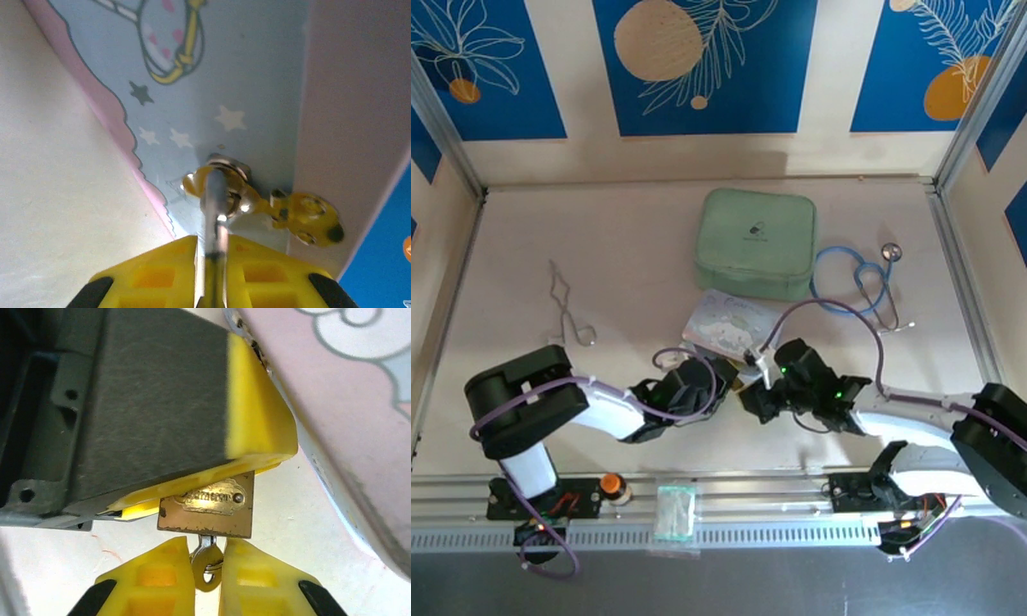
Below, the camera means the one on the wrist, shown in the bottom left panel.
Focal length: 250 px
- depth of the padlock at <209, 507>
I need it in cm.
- 7.7 centimeters.
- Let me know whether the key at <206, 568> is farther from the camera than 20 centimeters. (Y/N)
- N.
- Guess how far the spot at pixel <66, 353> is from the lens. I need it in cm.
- 6.1 centimeters.
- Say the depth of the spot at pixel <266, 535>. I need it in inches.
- 4.7 inches.
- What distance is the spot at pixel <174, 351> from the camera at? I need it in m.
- 0.061 meters.
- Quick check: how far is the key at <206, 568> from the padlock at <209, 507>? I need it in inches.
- 0.8 inches.
